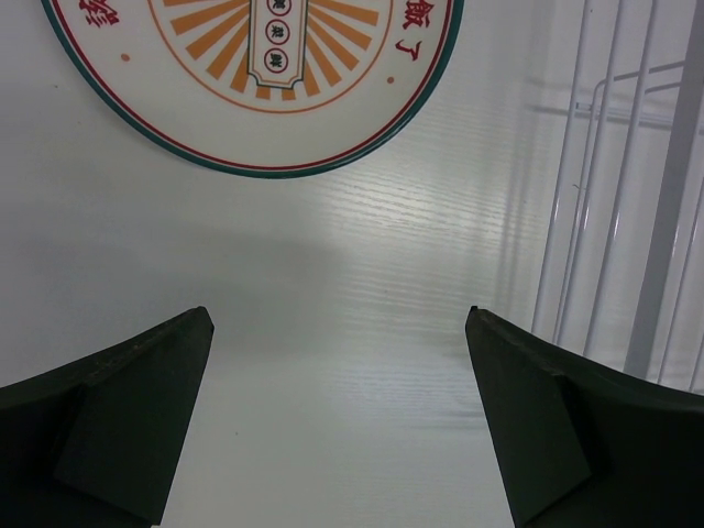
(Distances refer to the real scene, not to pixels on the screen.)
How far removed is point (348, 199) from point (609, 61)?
0.188 meters

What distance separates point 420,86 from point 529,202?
0.348 ft

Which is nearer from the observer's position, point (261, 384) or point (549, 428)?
point (549, 428)

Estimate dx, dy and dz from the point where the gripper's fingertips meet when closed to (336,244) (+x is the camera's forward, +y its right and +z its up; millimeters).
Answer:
(106, -5, 30)

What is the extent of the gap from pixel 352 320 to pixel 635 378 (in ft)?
0.626

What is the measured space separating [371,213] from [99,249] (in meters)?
0.150

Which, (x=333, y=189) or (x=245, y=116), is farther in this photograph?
(x=333, y=189)

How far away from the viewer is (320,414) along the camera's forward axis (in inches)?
10.72

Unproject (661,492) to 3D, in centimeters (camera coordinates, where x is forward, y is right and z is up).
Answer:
(6.0, 4.3, -3.2)

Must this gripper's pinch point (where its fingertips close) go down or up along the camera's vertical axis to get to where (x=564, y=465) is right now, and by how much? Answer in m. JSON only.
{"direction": "down", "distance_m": 0.021}

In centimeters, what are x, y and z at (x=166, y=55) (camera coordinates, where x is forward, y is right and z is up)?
(21.5, -9.5, 10.5)

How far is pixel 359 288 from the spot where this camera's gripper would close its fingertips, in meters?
0.114

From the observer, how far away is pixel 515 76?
25.9 cm

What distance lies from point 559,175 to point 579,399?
0.234 metres

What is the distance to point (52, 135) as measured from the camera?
0.215m

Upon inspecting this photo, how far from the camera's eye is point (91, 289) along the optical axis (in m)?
0.232

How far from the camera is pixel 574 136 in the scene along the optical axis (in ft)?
0.899

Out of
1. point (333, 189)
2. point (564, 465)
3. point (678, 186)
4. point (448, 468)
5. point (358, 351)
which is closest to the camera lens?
point (564, 465)

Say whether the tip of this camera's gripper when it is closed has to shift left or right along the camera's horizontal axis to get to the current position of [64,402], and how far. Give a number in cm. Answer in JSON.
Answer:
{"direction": "left", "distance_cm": 4.5}

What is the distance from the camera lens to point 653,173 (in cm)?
29.1

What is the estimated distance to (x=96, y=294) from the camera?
23.3cm

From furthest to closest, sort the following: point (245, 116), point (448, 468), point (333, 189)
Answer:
point (448, 468) > point (333, 189) > point (245, 116)

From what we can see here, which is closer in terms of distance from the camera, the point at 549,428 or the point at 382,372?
the point at 549,428

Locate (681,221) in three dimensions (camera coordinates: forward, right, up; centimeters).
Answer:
(30.3, 23.1, 3.0)

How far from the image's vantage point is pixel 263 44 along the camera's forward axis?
0.734 feet

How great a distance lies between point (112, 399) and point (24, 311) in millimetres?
185

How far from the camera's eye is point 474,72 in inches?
9.98
